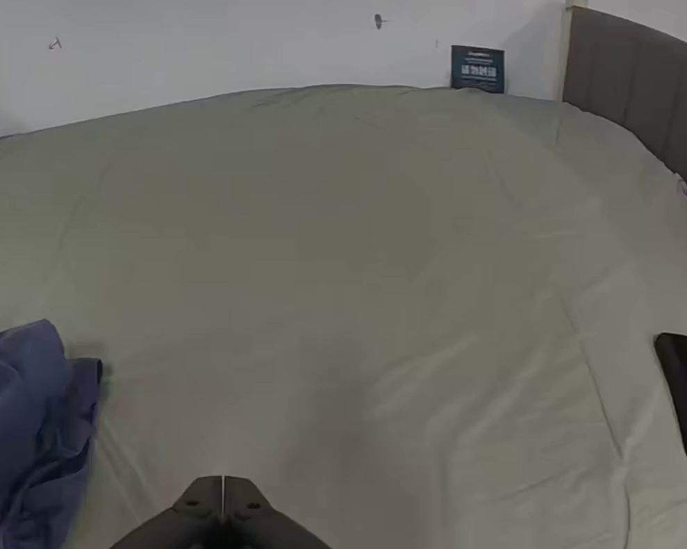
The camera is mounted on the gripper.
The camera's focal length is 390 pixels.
Which of these is closer to the viewer: the point at (193, 178) or the point at (262, 475)?

the point at (262, 475)

How far is the point at (381, 473) from me, looking through this camera?

26.2 centimeters

Roughly how far is the point at (193, 178) from the point at (98, 264) in the actual scene?

22.6 centimeters

Depth order question: does the point at (111, 55) come after the point at (444, 181) going away from the camera?

yep

